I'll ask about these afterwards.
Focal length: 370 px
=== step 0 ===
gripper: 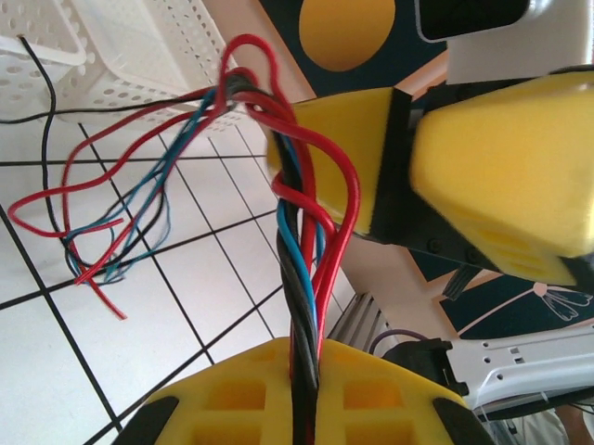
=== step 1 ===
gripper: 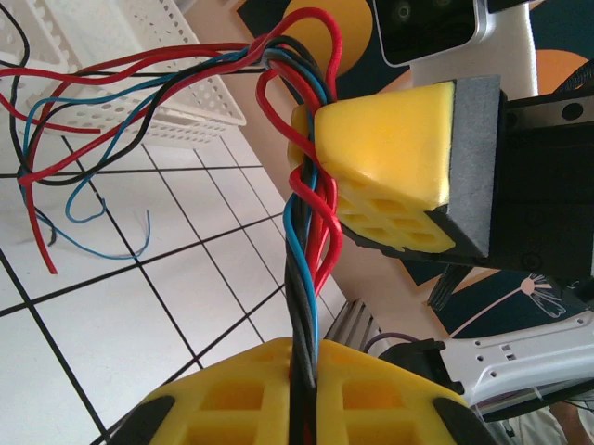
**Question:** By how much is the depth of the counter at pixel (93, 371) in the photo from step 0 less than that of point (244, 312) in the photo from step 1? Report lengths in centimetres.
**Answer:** 17.2cm

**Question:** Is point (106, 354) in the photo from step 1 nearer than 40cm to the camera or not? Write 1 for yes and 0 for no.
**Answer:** 1

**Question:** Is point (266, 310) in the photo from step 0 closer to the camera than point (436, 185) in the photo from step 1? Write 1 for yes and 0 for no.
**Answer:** 0

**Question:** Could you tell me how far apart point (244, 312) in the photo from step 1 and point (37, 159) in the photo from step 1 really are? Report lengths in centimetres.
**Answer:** 25.0cm

